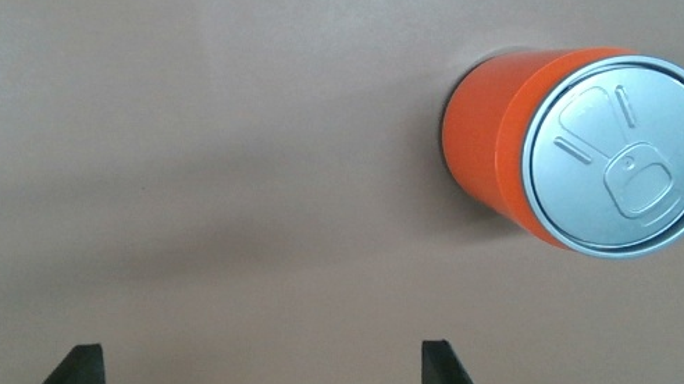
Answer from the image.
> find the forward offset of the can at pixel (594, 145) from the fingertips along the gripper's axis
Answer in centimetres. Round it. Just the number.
26
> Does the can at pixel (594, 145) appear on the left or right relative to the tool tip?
right
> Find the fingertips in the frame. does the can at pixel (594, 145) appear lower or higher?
higher
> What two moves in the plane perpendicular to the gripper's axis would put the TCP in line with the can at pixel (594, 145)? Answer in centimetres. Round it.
right: 25; up: 4
